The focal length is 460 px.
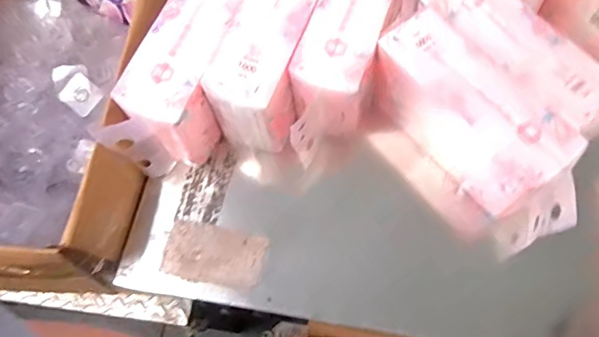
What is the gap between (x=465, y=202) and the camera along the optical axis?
0.611m

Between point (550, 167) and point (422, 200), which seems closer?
point (550, 167)

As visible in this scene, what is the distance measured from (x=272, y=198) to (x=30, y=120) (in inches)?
16.29

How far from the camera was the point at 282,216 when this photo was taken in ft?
2.533

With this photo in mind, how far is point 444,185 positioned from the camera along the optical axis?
0.623m

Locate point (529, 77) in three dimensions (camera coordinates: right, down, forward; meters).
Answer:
(0.266, -0.105, 0.515)

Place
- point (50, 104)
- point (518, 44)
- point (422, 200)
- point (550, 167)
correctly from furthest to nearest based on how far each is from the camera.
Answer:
point (50, 104), point (422, 200), point (518, 44), point (550, 167)

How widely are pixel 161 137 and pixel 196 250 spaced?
0.149 m

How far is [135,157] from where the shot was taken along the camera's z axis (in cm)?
60.2

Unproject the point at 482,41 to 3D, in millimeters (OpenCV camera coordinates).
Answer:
(219, -152, 538)

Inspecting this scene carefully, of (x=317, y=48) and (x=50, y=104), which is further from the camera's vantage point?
(x=50, y=104)

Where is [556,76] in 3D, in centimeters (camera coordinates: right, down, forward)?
(29.6, -10.6, 51.1)

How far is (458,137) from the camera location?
55.1 cm

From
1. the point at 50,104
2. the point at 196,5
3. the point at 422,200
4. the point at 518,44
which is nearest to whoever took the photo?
the point at 518,44

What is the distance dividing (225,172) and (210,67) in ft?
0.497

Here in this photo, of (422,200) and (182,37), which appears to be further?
(422,200)

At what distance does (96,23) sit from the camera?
0.876 m

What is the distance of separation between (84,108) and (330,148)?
16.42 inches

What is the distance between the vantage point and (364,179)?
0.755 m

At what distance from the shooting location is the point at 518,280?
81.7 centimetres

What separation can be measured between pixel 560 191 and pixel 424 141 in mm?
180

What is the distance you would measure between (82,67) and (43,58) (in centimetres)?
7.3

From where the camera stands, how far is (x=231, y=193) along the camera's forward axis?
750 millimetres
